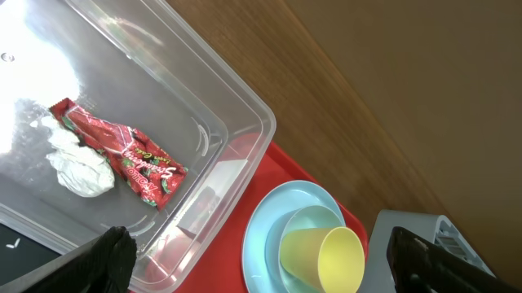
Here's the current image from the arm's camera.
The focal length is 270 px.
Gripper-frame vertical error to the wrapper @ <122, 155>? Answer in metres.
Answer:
Move the gripper 0.050 m down.
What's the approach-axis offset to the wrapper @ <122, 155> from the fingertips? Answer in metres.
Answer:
Still 0.160 m.
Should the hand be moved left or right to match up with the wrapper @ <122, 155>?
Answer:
Left, judging by the image.
